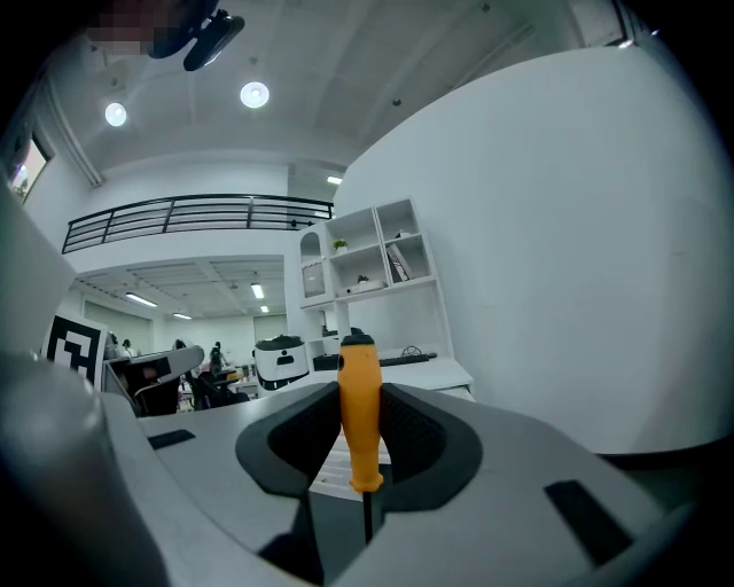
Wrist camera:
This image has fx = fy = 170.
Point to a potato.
not in this picture
0.05 m — is the screwdriver closer than that to the camera? Write 1 for yes and 0 for no.
0
What depth would a depth sensor at the camera report for the spot at x=473, y=234?
roughly 0.98 m
